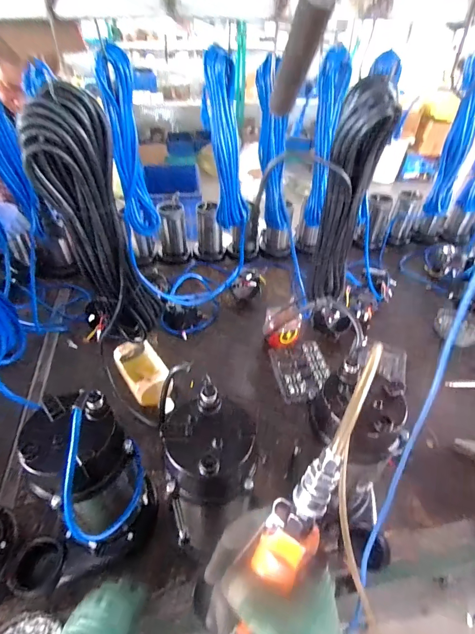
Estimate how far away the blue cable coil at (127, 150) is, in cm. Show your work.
Endpoints: (107, 42), (143, 235)
Real size ≈ 40.4 cm
Size in the image = √((143 - 107)² + (235 - 42)²) = 196 px
Focal length ≈ 340 px
Depth = focal length × real size / size in the image = 340 × 40.4 / 196 = 70.1 cm
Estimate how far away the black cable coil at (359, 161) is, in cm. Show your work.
Endpoints: (384, 76), (311, 299)
Real size ≈ 33.7 cm
Size in the image = √((384 - 311)² + (299 - 76)²) = 235 px
Depth = focal length × real size / size in the image = 340 × 33.7 / 235 = 48.8 cm
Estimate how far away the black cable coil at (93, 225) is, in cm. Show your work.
Endpoints: (54, 79), (129, 339)
Real size ≈ 35.5 cm
Size in the image = √((129 - 54)² + (339 - 79)²) = 271 px
Depth = focal length × real size / size in the image = 340 × 35.5 / 271 = 44.5 cm
